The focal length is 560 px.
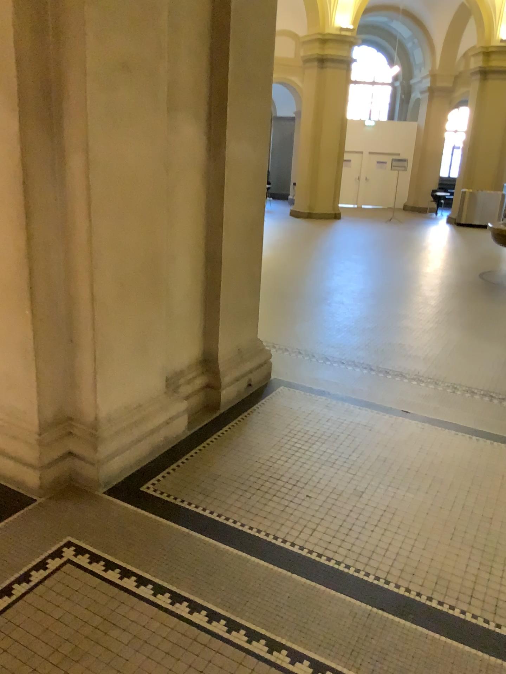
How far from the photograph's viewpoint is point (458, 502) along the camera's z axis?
2686 mm

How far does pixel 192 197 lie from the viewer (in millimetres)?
3186

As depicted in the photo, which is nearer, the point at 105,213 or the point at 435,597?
the point at 435,597

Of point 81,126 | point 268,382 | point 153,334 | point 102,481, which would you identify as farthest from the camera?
point 268,382

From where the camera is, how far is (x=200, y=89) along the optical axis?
3.07 meters

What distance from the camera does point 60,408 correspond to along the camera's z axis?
2.68m

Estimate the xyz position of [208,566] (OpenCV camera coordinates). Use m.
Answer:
(-0.17, 0.93, 2.19)

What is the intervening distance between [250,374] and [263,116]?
169 centimetres

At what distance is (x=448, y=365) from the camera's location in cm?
451

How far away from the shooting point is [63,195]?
2447mm

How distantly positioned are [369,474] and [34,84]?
7.85 feet

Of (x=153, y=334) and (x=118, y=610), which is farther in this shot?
(x=153, y=334)

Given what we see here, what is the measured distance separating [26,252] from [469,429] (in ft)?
8.96

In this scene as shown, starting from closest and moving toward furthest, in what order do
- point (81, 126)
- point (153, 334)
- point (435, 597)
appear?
point (435, 597) < point (81, 126) < point (153, 334)

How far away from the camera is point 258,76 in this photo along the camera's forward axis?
3.37 m

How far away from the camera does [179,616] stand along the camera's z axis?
6.36 feet

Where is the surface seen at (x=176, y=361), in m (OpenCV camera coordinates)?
(-0.44, 0.18, 3.26)

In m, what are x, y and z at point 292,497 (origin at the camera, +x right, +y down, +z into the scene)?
(0.19, 0.81, 2.68)

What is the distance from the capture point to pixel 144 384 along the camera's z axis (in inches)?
118

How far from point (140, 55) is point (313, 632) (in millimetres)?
2420

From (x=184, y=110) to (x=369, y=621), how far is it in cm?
253

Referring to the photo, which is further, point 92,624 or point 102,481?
point 102,481

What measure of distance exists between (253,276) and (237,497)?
5.46 feet
